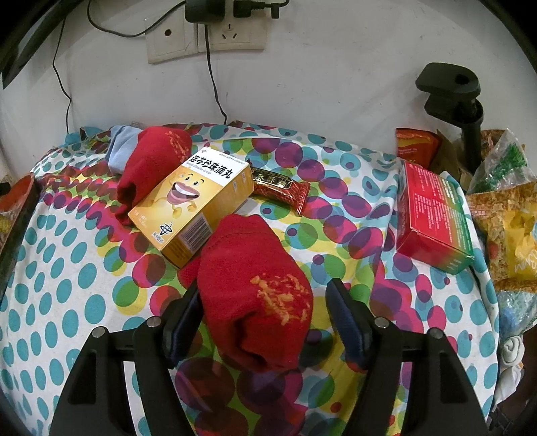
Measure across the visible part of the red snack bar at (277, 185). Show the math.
Physical size ~ 2.3 cm
Edges: (274, 200), (281, 174)
Apparent size = sqrt((281 - 274)**2 + (200 - 174)**2) = 27 px
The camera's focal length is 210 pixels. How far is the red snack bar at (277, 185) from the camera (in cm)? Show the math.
Depth = focal length * physical size / apparent size = 210 * 2.3 / 27 = 17.9 cm
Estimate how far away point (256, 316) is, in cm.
7.2
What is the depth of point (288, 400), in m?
0.083
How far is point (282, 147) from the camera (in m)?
0.204
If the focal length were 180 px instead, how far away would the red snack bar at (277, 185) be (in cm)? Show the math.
Depth = focal length * physical size / apparent size = 180 * 2.3 / 27 = 15.3 cm
